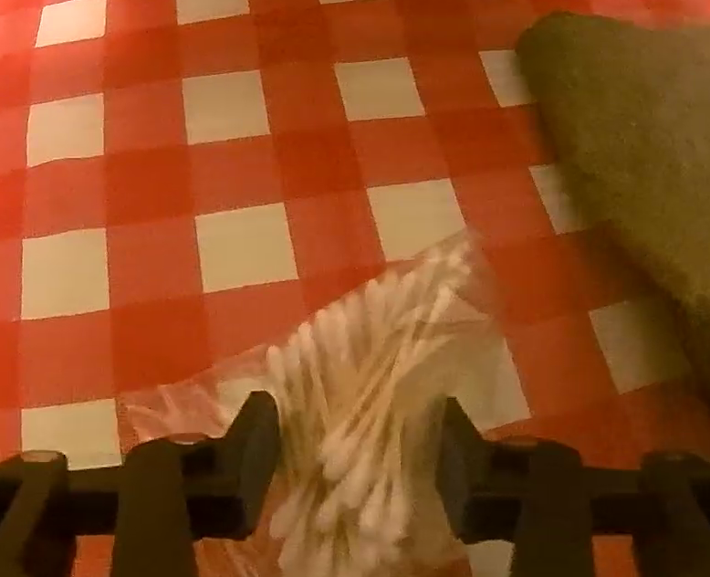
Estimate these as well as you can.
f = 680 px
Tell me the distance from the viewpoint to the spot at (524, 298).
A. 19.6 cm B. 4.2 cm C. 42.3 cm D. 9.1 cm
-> A
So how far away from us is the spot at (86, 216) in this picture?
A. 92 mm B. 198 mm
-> B
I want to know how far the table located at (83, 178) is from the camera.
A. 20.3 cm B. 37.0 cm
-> A
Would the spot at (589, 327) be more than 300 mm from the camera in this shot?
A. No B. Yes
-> A
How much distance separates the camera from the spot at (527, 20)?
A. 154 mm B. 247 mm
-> B
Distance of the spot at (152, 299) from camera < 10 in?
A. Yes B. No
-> A
